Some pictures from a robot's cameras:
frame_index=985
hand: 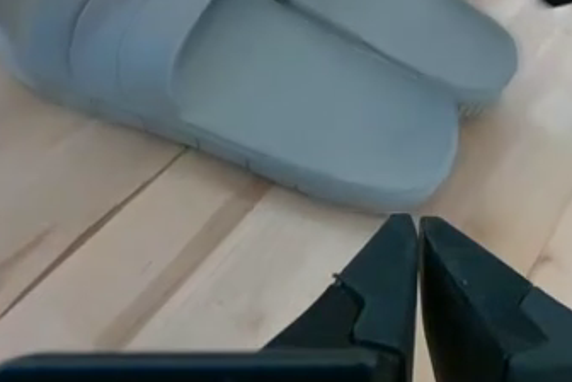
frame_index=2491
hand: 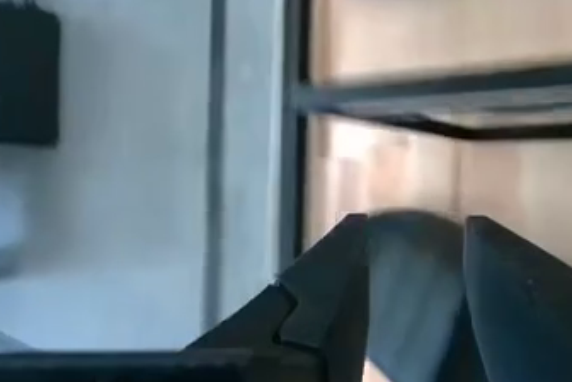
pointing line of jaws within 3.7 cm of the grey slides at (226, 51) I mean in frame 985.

No

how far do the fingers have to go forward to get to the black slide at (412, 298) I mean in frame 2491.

20.3 cm

